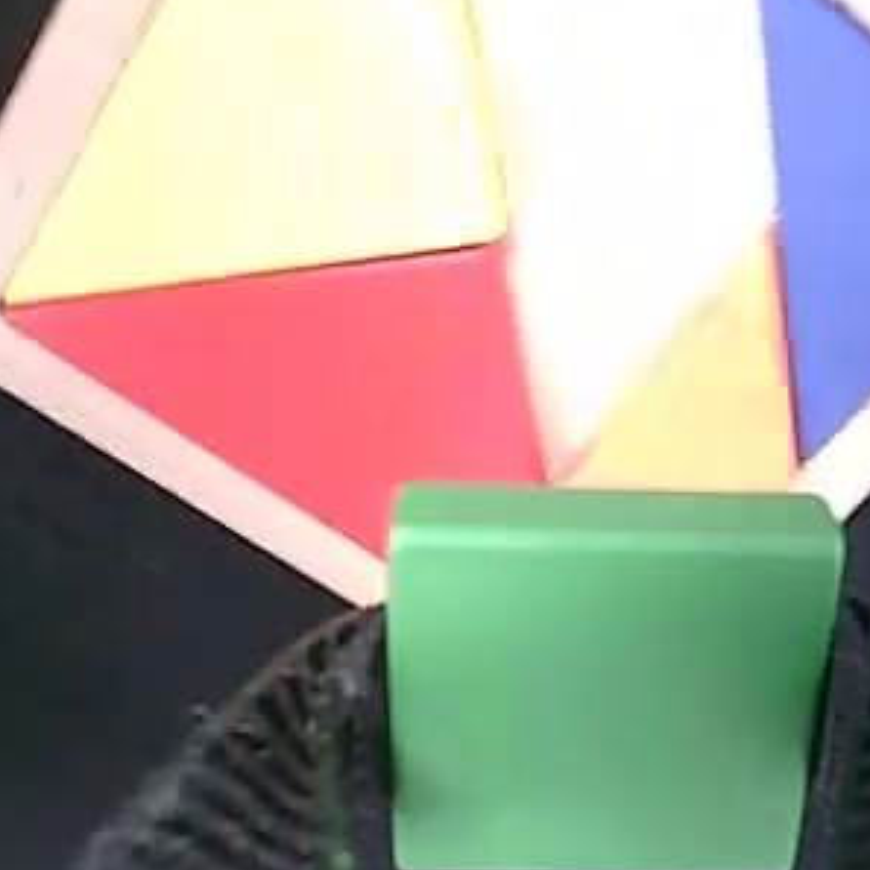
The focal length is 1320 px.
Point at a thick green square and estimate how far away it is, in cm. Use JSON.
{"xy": [604, 683], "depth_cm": 11.9}
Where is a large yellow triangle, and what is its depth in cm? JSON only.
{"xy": [282, 68], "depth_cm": 16.5}
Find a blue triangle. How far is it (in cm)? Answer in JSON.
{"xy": [868, 186], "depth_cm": 16.9}
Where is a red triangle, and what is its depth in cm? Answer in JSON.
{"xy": [282, 364], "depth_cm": 18.4}
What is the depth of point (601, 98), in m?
0.171
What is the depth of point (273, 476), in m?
0.192
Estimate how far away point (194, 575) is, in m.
0.209
